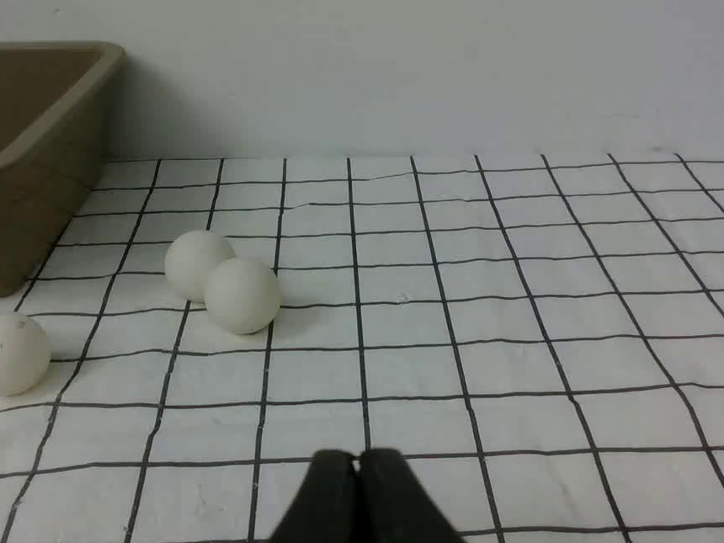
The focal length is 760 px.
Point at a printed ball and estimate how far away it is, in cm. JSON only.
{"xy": [201, 250], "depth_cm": 42.2}
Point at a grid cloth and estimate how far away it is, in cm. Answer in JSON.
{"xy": [564, 323], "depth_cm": 40.5}
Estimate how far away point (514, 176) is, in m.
0.56
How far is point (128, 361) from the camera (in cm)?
39.6
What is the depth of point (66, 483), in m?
0.33
